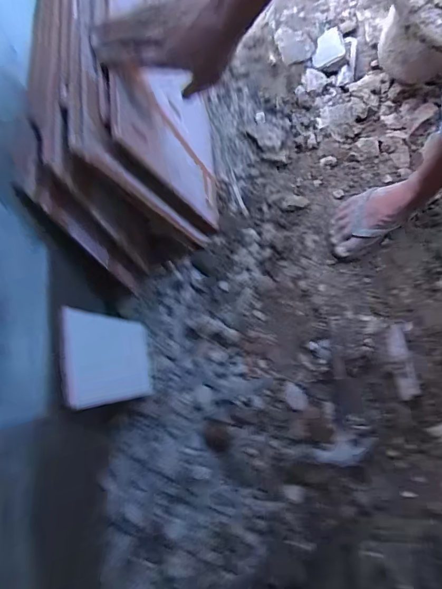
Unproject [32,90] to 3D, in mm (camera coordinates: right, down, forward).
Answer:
(-218, -236, 446)

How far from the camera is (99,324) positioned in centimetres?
62.4

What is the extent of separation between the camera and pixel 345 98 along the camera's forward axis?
938 mm

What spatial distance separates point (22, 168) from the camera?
425 mm

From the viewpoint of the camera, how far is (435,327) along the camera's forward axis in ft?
2.69

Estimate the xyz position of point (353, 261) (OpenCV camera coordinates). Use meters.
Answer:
(0.280, -0.070, 0.816)

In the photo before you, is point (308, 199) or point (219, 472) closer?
point (219, 472)

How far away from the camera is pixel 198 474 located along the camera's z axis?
0.75 meters

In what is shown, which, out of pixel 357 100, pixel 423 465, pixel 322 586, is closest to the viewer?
pixel 322 586

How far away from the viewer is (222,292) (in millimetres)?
814

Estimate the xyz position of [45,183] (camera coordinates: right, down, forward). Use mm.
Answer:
(-210, -133, 461)

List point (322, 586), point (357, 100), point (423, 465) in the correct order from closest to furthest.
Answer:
point (322, 586) < point (423, 465) < point (357, 100)

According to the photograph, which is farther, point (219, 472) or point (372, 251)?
point (372, 251)

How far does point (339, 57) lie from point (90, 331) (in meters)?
0.89

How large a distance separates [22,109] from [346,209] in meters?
0.61

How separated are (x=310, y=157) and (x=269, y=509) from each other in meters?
0.76

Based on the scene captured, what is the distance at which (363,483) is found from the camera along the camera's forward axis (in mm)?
752

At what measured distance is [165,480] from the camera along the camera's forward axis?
2.426 ft

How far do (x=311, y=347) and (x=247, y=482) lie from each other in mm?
293

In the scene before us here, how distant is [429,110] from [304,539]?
950 millimetres

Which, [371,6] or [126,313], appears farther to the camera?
[371,6]

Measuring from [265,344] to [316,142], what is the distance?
1.606 ft

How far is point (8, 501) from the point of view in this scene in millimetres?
459
